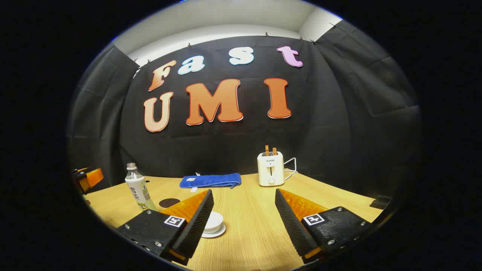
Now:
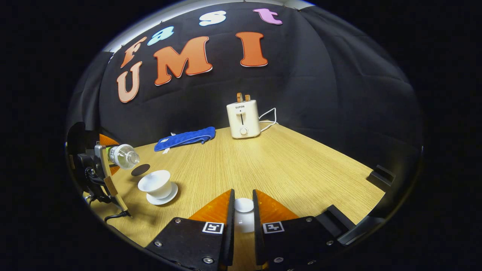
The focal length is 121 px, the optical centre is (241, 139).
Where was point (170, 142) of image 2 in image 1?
[198, 182]
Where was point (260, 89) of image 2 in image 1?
[283, 140]
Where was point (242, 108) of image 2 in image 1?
[272, 162]
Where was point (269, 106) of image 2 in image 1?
[290, 156]
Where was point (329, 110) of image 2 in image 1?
[342, 155]
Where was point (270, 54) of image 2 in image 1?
[293, 104]
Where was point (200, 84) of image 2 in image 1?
[231, 131]
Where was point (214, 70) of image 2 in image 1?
[244, 119]
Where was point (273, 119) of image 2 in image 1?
[293, 168]
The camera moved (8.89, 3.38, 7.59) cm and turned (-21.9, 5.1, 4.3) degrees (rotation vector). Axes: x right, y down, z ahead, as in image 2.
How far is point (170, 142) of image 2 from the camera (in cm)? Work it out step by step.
In image 1: (198, 182)
Lens distortion: too large to triangulate
Estimated depth ≈ 55.3 cm
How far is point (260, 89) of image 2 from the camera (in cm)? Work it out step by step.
In image 1: (283, 140)
Lens distortion: too large to triangulate
Estimated depth ≈ 65.7 cm
